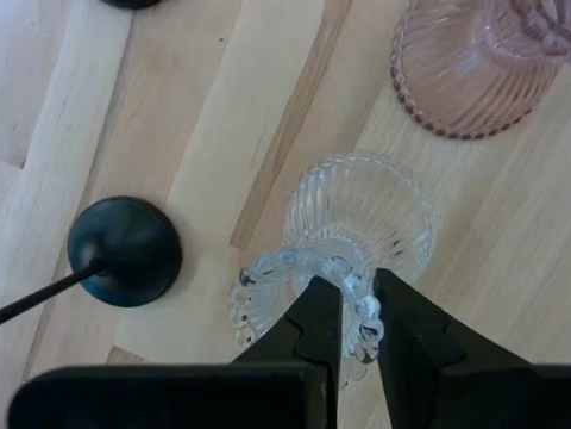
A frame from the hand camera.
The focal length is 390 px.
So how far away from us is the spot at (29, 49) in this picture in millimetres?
233 millimeters
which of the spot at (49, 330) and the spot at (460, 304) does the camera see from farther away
the spot at (49, 330)
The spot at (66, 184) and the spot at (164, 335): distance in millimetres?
111 millimeters
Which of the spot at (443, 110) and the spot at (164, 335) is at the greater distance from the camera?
the spot at (164, 335)
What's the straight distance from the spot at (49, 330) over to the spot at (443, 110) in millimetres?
272 millimeters
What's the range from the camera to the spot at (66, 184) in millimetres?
244 millimeters
